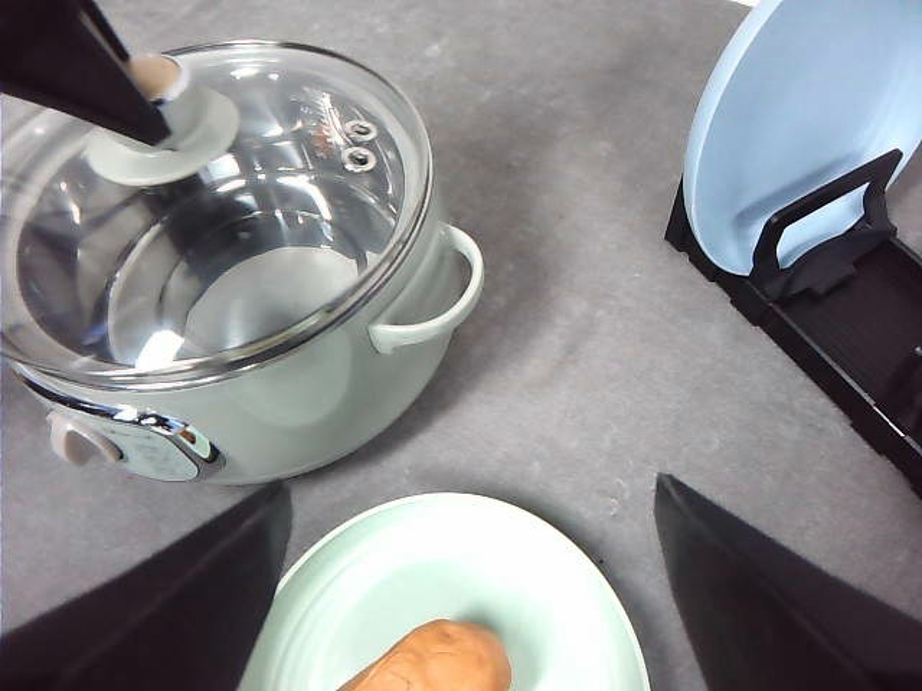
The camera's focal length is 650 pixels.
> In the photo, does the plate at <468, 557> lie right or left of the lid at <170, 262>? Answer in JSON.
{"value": "right"}
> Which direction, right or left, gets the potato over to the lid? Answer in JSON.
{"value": "left"}
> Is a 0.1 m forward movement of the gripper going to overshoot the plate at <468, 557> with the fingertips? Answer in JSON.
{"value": false}
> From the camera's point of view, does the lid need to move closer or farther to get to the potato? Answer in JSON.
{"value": "closer"}
